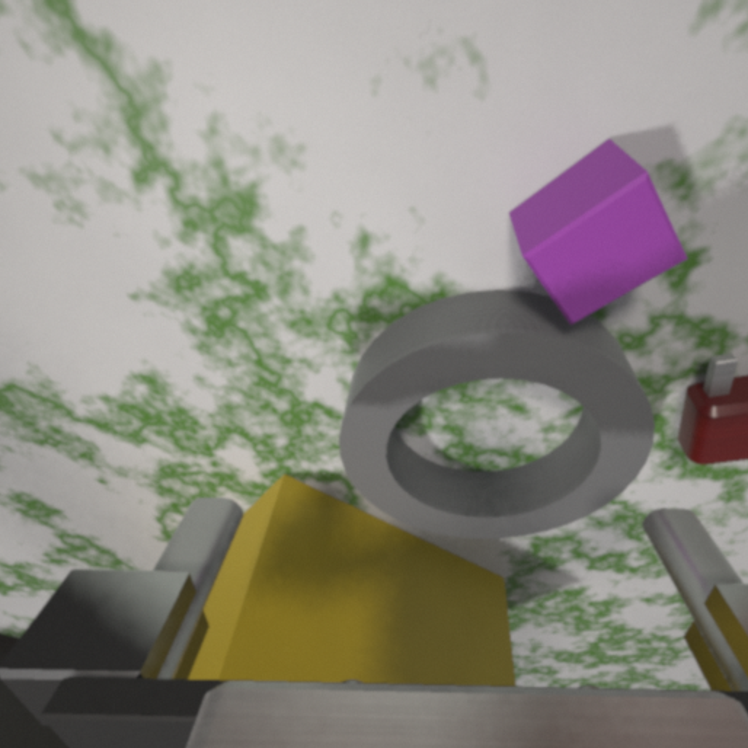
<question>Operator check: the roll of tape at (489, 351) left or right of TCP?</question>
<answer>right</answer>
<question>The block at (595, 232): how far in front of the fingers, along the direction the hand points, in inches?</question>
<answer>0.8 in</answer>
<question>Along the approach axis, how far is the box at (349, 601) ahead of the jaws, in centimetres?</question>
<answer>3.4 cm</answer>
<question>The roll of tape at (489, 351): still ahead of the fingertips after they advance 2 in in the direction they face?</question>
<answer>no</answer>
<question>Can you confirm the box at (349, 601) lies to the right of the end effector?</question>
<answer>no</answer>
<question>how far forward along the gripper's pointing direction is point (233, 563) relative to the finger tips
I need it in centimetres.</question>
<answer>4.7 cm</answer>
